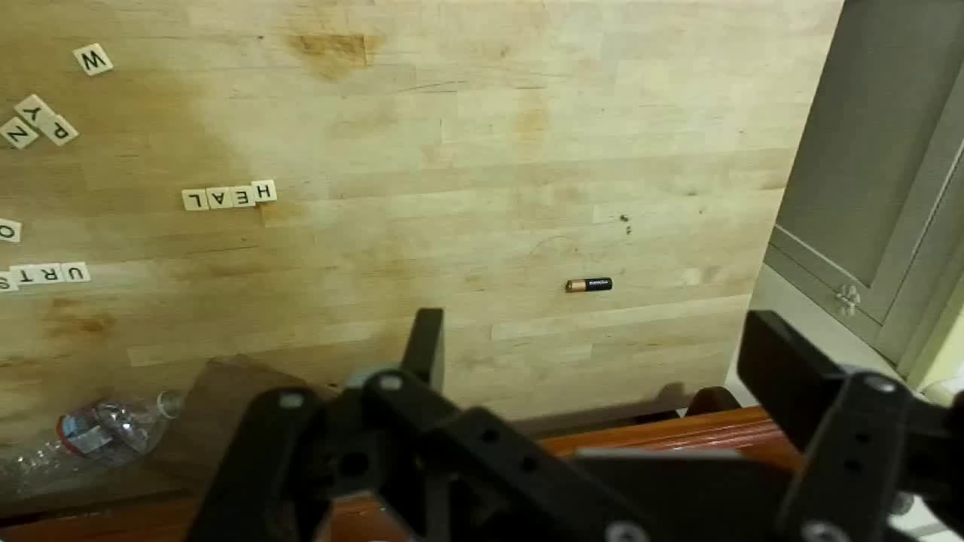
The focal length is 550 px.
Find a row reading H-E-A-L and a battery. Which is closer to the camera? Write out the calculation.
Row reading H-E-A-L: at (230, 196), depth ~ 48.2 cm
Battery: at (589, 284), depth ~ 61.7 cm
Comparison: 48.2 < 61.7
Closer: row reading H-E-A-L
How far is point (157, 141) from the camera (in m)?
0.449
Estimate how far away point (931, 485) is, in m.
0.113
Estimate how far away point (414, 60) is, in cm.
46.1
